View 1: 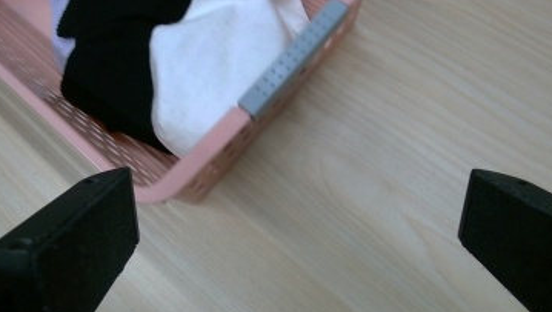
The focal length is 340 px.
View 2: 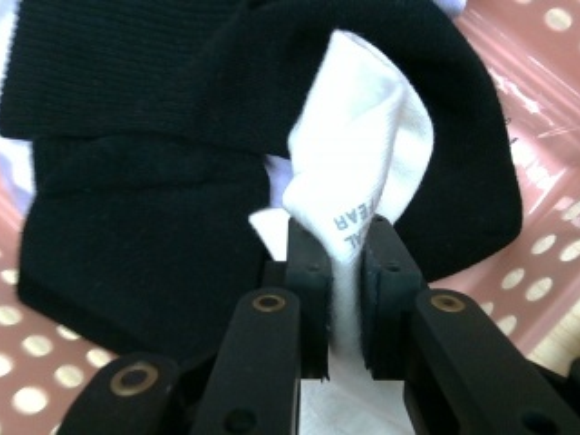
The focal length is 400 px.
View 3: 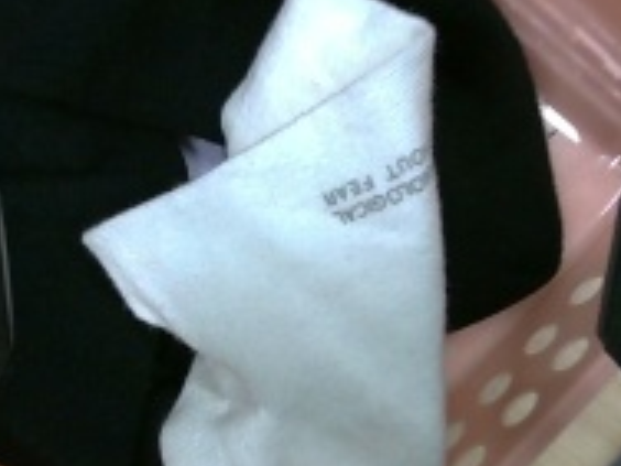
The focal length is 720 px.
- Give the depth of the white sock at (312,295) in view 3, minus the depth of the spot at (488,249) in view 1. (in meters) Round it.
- 0.05 m
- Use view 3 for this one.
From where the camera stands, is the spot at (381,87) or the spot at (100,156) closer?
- The spot at (381,87)
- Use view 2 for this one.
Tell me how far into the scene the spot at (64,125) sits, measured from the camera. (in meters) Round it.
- 0.15 m
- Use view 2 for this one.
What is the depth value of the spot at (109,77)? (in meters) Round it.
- 0.15 m
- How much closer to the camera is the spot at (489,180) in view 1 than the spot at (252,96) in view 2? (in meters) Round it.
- 0.05 m
